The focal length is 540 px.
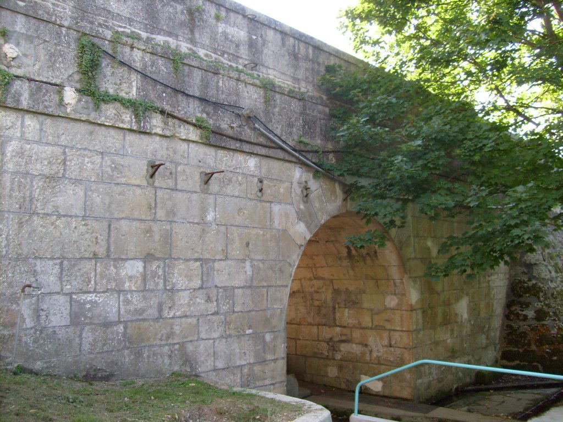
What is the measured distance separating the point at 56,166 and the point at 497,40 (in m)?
4.80

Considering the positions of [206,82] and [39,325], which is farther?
[206,82]

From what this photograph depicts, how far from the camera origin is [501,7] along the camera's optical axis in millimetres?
6211

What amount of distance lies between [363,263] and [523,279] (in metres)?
4.27

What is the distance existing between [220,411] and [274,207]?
104 inches

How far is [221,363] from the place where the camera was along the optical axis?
5.36 meters

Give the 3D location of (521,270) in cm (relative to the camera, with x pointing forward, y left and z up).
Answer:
(1084, -479, -118)

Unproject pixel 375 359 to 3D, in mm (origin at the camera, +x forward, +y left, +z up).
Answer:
(8359, -1451, -2281)

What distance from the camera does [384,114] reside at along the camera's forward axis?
23.0 feet

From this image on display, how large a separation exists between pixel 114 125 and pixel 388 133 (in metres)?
3.74

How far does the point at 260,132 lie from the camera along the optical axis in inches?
235

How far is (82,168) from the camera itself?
4496 mm

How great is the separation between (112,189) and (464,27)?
458 cm

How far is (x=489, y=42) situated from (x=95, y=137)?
4381mm

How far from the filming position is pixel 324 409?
165 inches

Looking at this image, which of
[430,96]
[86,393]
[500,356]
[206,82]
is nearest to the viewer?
[86,393]

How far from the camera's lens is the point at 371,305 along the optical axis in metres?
8.48

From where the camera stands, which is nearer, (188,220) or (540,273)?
(188,220)

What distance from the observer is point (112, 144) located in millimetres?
4715

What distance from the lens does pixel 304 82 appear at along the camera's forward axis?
6.80m

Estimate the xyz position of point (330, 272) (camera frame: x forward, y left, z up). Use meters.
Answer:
(8.78, -0.79, -1.00)

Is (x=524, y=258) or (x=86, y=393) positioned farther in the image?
(x=524, y=258)

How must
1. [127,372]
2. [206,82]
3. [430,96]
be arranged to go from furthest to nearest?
[430,96] > [206,82] > [127,372]
